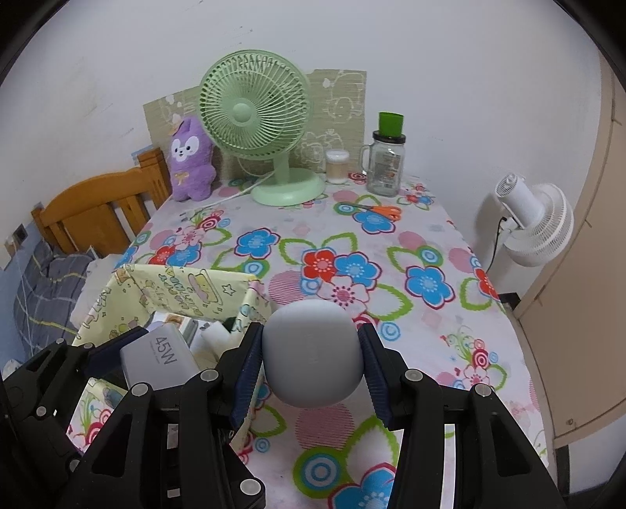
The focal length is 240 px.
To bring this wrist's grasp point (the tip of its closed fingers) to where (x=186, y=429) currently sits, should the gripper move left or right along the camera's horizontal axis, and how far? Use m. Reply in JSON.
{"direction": "left", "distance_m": 0.036}

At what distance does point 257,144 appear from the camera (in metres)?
0.370

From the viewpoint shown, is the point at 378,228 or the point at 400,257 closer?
the point at 400,257

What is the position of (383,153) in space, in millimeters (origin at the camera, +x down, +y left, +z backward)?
(-236, -149, -442)

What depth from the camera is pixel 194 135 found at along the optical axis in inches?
18.39

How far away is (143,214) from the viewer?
647 millimetres

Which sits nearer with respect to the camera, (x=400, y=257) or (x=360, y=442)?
(x=360, y=442)

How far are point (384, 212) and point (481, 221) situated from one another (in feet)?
1.741

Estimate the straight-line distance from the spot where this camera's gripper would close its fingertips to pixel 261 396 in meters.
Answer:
0.148

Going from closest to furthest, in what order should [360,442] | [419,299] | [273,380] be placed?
[273,380] < [360,442] < [419,299]

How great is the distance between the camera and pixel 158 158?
521 mm

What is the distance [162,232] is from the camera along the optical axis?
452mm

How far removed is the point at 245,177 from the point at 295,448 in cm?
62.2

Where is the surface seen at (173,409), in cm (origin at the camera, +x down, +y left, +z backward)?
(4.7, 4.6, -6.1)

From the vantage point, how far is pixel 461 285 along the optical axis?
31.8 centimetres

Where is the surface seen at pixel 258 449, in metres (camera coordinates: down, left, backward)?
(0.178, 0.051, -0.183)

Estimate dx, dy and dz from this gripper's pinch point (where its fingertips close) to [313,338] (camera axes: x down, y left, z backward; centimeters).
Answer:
(-0.5, 0.0, 2.4)

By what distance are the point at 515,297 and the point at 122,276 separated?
1643 millimetres

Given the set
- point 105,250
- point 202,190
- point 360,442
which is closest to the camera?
point 360,442

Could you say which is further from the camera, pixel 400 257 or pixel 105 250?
pixel 105 250

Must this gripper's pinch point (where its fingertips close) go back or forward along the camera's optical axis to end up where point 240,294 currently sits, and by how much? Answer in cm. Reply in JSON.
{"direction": "forward", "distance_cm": 10.1}

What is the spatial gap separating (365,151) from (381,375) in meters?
0.612

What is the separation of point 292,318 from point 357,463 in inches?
7.08

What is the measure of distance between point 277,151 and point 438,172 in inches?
18.86

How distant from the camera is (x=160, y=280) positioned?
0.236 meters

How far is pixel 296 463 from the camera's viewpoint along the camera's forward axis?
17.3cm

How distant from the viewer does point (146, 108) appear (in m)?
0.437
